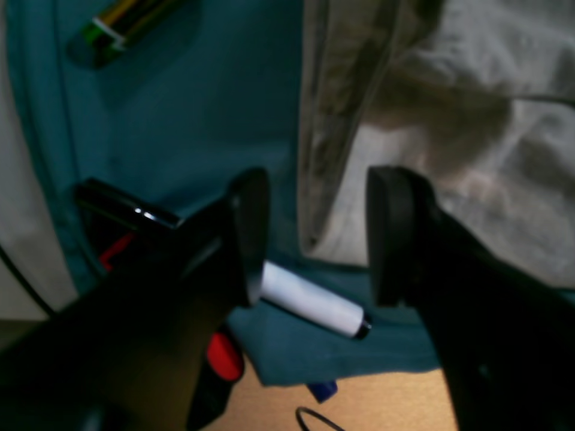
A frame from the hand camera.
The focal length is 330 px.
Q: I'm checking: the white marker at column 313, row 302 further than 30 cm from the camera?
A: no
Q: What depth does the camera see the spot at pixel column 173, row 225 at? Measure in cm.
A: About 15.2 cm from the camera.
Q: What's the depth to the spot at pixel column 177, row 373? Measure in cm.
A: Depth: 7.5 cm.
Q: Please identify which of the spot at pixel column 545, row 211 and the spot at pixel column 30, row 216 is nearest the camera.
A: The spot at pixel column 545, row 211 is nearer the lens.
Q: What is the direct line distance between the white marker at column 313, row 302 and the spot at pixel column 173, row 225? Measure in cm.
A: About 7.3 cm.
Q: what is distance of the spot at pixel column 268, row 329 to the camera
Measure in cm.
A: I'd estimate 15.5 cm.
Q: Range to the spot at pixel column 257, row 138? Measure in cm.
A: 15.4 cm.
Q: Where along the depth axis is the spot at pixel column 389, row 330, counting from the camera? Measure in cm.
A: Looks like 16.8 cm.
